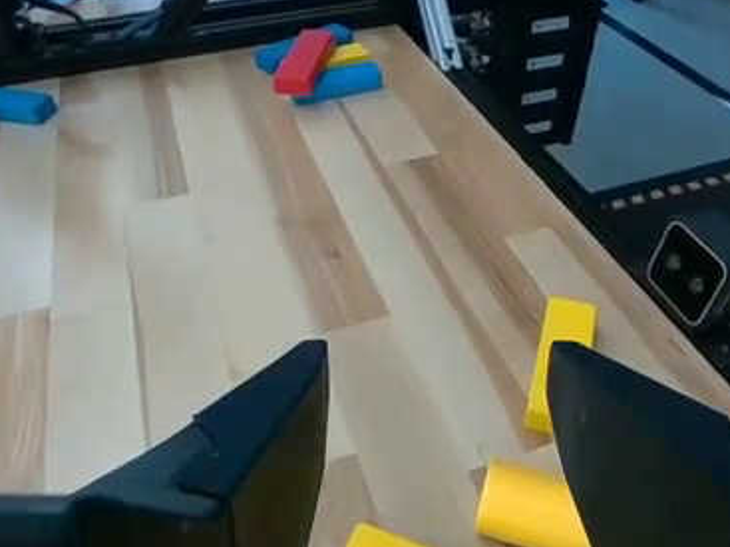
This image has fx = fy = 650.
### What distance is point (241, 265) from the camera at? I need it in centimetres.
I'd estimate 38.3 centimetres.

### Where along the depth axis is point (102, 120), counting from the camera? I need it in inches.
About 20.0 inches.

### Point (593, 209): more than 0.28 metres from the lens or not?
yes

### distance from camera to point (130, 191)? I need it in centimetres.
43.9 centimetres, roughly.

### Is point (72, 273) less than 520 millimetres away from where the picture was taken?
yes

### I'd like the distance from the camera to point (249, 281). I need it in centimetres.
Depth: 37.5 centimetres.

